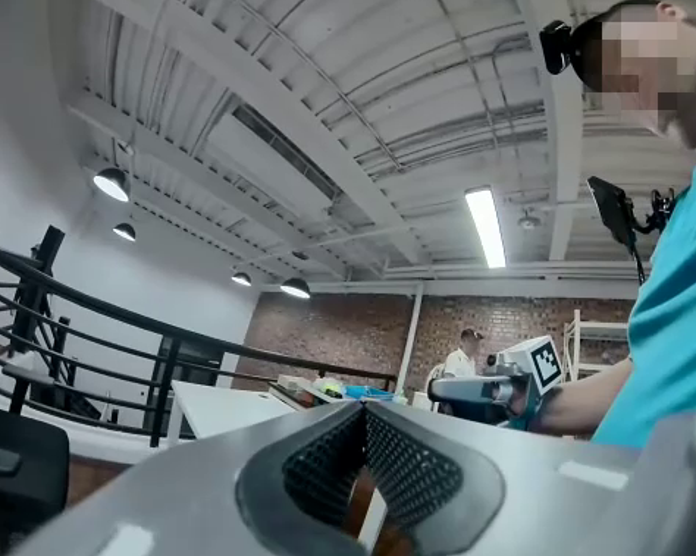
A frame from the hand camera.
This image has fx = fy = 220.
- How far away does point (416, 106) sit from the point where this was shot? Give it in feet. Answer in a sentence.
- The camera is 5 ft from point (416, 106).
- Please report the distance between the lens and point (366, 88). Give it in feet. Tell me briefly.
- 5 ft from the camera.
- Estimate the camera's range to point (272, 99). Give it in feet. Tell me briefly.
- Looks like 6 ft.
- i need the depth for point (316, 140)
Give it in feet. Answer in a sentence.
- I'd say 7 ft.
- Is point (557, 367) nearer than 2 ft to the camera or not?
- yes
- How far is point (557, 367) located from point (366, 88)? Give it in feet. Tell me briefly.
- Around 8 ft.
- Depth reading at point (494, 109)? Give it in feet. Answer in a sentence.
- The depth is 5 ft.
